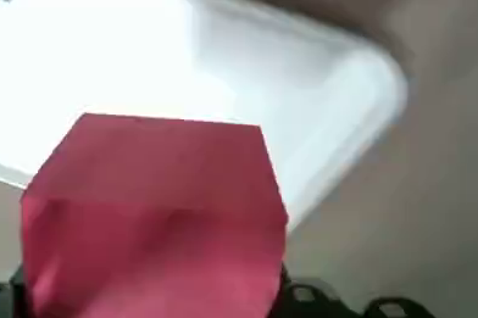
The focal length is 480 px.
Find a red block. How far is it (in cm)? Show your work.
Location: (155, 218)
Edge pixels: (23, 246), (283, 246)
Span in the image = 283 - 23 = 260 px
Physical span ≈ 5.9 cm
Distance = focal length * physical span / span in the image = 480 * 5.9 / 260 = 10.9 cm
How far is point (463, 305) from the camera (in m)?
0.357
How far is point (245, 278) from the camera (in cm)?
10.8
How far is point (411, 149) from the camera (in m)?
0.250
